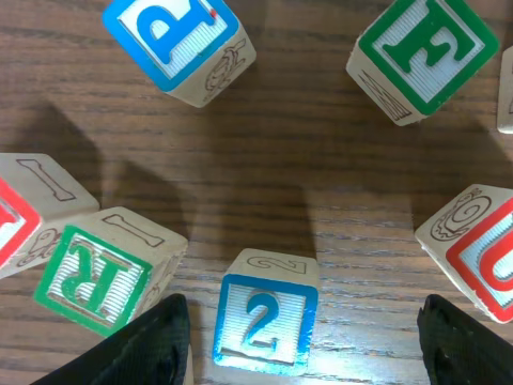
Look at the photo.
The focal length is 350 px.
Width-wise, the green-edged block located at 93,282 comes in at 2.9 centimetres.
